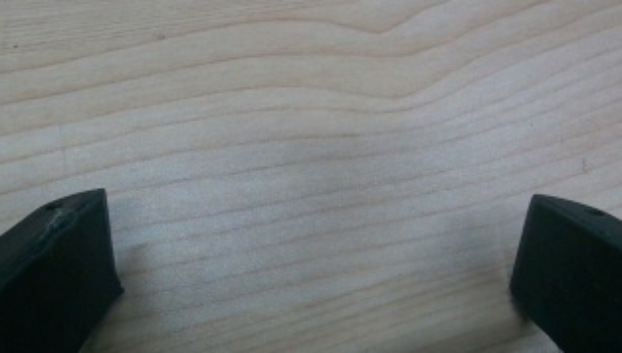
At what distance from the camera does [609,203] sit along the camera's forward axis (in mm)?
114

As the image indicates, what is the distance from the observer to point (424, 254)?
4.07 inches

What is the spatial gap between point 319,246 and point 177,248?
0.034 metres

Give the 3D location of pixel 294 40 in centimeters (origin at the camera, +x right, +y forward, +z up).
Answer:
(-0.5, 13.1, 4.1)

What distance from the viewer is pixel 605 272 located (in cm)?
6.7

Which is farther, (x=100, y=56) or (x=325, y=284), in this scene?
(x=100, y=56)

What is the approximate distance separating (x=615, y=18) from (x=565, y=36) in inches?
0.74

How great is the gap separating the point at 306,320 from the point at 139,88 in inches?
3.08

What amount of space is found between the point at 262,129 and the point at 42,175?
58mm

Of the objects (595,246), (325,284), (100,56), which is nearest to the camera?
(595,246)

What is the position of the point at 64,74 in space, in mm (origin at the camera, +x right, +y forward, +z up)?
(-71, 119, 30)

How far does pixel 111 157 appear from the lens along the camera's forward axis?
0.109m

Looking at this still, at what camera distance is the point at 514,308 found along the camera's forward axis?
0.099 meters

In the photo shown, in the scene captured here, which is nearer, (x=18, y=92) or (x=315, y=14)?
(x=18, y=92)

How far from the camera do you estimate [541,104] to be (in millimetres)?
127

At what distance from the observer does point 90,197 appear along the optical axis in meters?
0.076

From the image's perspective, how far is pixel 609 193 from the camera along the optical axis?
115 mm

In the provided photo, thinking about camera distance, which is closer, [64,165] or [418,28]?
[64,165]

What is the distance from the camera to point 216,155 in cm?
11.1

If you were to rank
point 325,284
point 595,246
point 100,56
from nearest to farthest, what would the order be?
1. point 595,246
2. point 325,284
3. point 100,56

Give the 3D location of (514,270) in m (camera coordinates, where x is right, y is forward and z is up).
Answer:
(0.046, 0.100, -0.021)

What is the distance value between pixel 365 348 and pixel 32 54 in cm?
12.3

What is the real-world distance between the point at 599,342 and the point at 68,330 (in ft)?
0.274
